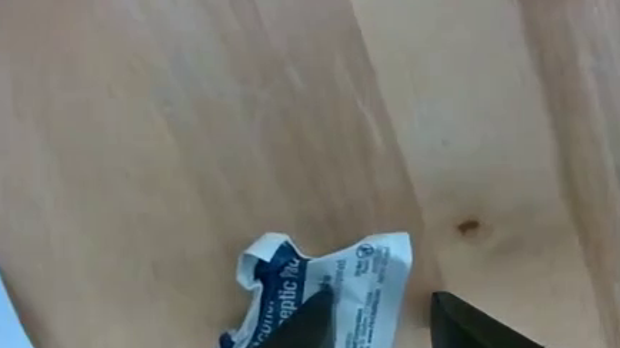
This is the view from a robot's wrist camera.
- How far left/right, up/down and in/out from the fingertips is the printed white packet seen at x=365, y=270? (Unit: millimetres)
= left by 7, up by 12, back by 1
